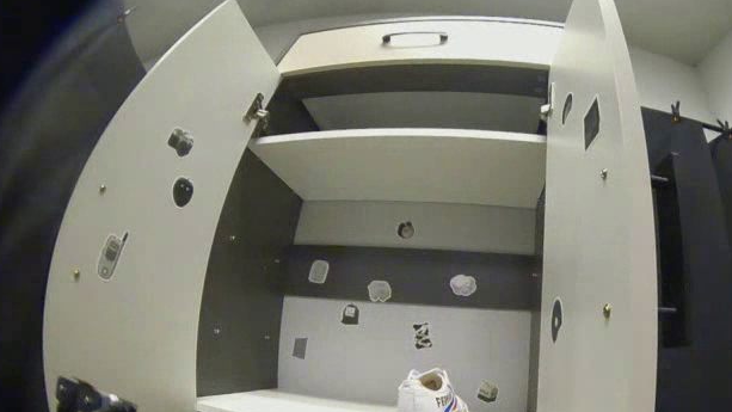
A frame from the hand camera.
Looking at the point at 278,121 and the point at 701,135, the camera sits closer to the point at 278,121.
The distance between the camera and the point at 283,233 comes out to 0.800 m.
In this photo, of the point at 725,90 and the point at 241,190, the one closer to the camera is the point at 241,190.
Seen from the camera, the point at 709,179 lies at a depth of 0.812 m.
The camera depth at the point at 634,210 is 0.167 m.
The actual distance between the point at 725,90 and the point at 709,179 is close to 1.147 m.
